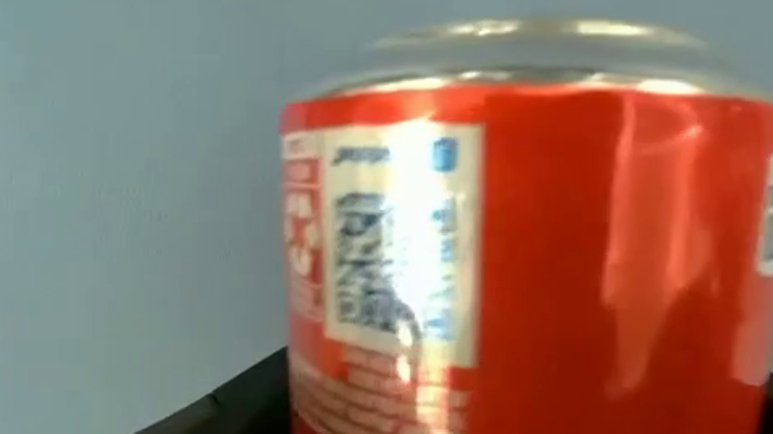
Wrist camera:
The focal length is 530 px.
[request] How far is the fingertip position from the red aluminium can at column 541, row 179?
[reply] Around 6.2 centimeters.
